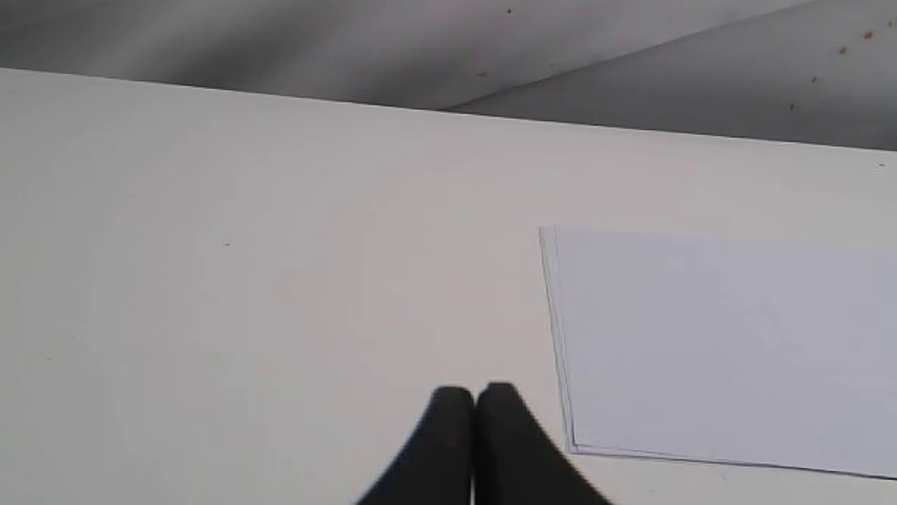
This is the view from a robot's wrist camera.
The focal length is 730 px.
the paper at <791, 356> offset from the jaw tips along pointing direction: 10.9 inches
the paper at <791, 356> offset from gripper (L/R): 7.2 inches right
